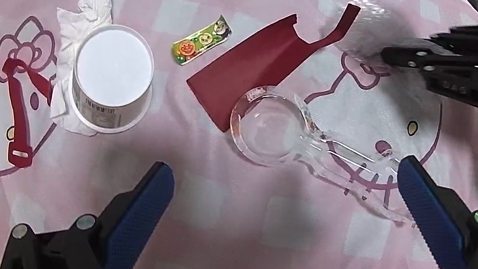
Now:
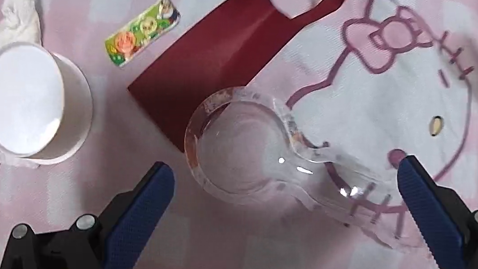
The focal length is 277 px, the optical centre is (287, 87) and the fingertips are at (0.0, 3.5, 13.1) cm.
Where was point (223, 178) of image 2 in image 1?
[257, 146]
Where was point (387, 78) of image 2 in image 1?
[374, 92]
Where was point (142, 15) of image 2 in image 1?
[201, 31]
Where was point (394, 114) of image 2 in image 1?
[380, 117]
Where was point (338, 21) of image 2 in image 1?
[339, 51]
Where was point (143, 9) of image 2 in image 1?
[202, 27]
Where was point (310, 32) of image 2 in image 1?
[319, 57]
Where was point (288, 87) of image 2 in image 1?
[304, 91]
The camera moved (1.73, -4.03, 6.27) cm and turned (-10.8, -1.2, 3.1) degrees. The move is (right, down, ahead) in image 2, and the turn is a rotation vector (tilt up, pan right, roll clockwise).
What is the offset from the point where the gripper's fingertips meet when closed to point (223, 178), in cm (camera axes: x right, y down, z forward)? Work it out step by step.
Same point in image 1: (257, 146)
Lens distortion: small
Without the rotation = (257, 146) rotated by (10.8, 1.2, -3.1) degrees = (265, 94)
Disparity in y = 94 - 178 = -84 px
Pixels from centre = 94 - 87 = 7 px
Depth = (focal length * move down - pixels from centre * move ahead) / disparity = (277 * (-4.03) - 7 * 6.27) / (-84) = (-1116.31 - 43.89) / (-84) = -1160.2 / (-84) = 13.8 cm
Right of the camera ~ -3.4 cm
Down from the camera ~ 4.8 cm
Offset = (right, down, depth) - fingertips = (-3.4, 4.8, 13.8) - (0.0, 3.5, 13.1) = (-3.4, 1.3, 0.7) cm
If I closed now, would that point be between the fingertips? maybe
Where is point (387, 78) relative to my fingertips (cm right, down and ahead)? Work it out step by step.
Same point in image 1: (374, 92)
Lens distortion: small
Without the rotation = (374, 92) rotated by (10.8, 1.2, -3.1) degrees = (381, 34)
Disparity in y = 34 - 78 = -44 px
Pixels from centre = 34 - 87 = -53 px
Depth = (focal length * move down - pixels from centre * move ahead) / disparity = (277 * (-4.03) - (-53) * 6.27) / (-44) = (-1116.31 - (-332.31)) / (-44) = -784 / (-44) = 17.8 cm
Right of the camera ~ 6.8 cm
Down from the camera ~ -0.6 cm
Offset = (right, down, depth) - fingertips = (6.8, -0.6, 17.8) - (0.0, 3.5, 13.1) = (6.8, -4.1, 4.7) cm
If I closed now, would that point be between the fingertips? no
